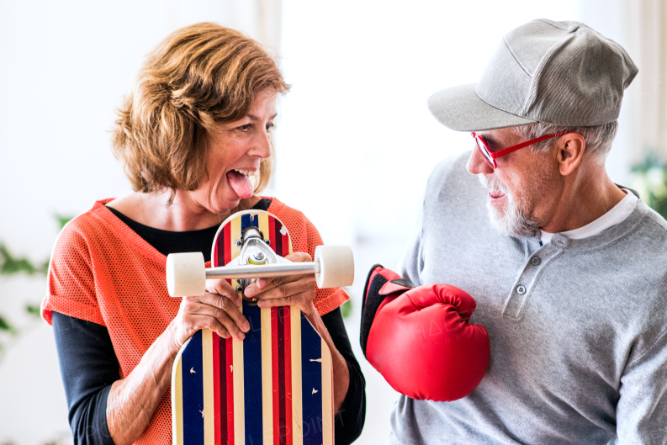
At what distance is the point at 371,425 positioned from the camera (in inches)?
151

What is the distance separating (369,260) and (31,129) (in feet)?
4.62

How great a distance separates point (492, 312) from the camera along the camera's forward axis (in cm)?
146

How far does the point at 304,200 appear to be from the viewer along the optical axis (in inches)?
144

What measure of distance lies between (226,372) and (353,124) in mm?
2527

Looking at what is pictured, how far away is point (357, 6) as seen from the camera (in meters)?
3.74

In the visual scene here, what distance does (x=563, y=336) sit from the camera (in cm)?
138

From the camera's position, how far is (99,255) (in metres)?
1.32

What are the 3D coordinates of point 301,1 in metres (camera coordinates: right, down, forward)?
(-0.12, -0.82, 3.61)

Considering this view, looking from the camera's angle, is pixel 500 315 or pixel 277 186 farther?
pixel 277 186

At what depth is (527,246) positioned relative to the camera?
1457 millimetres

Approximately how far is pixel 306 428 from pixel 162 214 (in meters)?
0.37

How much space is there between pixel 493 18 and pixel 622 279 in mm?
3000

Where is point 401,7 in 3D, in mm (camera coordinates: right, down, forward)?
(279, -872, 3905)

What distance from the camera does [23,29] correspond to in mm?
3291

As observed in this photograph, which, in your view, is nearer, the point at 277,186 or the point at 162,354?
the point at 162,354

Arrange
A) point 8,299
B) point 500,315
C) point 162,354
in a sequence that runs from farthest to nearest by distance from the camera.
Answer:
1. point 8,299
2. point 500,315
3. point 162,354

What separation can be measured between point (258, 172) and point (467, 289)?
381 millimetres

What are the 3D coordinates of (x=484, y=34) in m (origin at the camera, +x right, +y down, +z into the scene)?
(0.65, -0.81, 4.13)

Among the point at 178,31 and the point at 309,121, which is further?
the point at 309,121

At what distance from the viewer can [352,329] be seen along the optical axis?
3.73m

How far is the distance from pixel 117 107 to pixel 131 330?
33 cm

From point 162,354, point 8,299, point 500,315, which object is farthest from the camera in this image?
point 8,299
